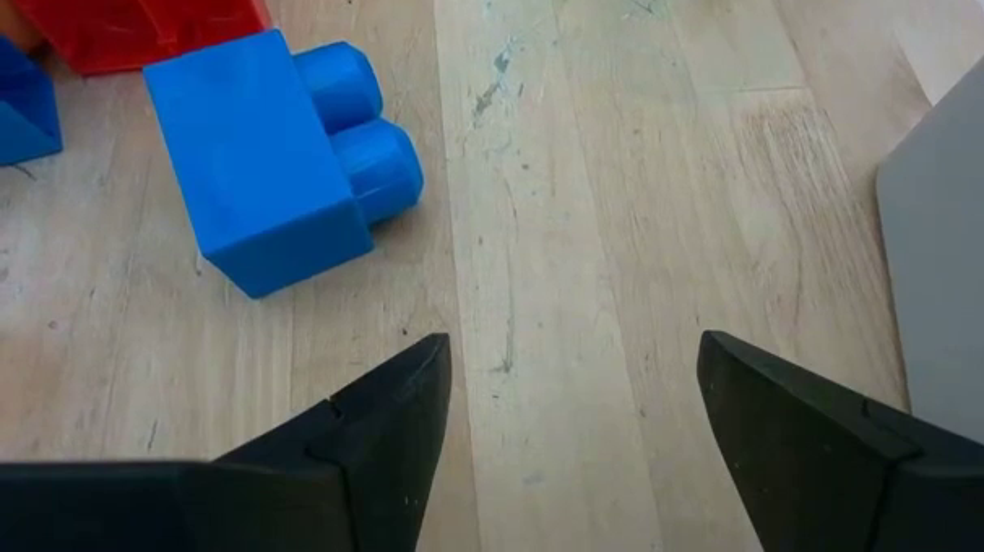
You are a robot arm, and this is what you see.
Tap the blue block @ (297, 169) on its side farthest from the red block @ (120, 17). Does it scoot left or right as the camera sees it? left
With pixel rows counted downward from the top edge, which has the larger row number, the red block @ (120, 17) or the blue block @ (297, 169)? the blue block
Which side of the blue block @ (297, 169) is the midpoint between the red block @ (120, 17) and the blue block @ (297, 169), right or left? left
